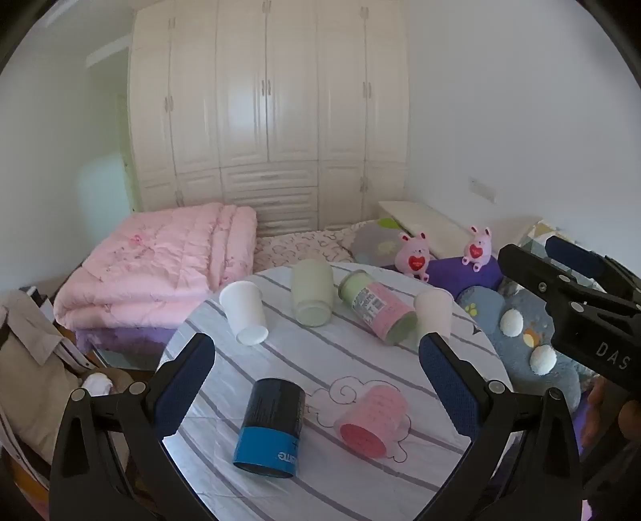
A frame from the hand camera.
Operator: In terms of distance from the camera, does the surface at 168,283 exceed the surface at 505,159? Answer yes or no.
Robot: No
Operator: In terms of distance from the camera, does the surface at 157,265 exceed the surface at 130,133? Answer yes or no.
Robot: No
Operator: In terms of distance from the camera, does the surface at 472,154 exceed the surface at 295,435? Answer yes or no.
Robot: Yes
Operator: Measure the surface at 472,154 to the surface at 295,435, straight line. Round it. Say it as you would aloud.
Robot: One hundred fifty-nine centimetres
Operator: Let me know whether the surface at 342,153 is farther from the camera than 360 centimetres. Answer yes or no.
Robot: No
Operator: how far apart the surface at 130,133 and the surface at 505,159
Round it. Say it as you would aloud.
Robot: Two hundred sixty-four centimetres
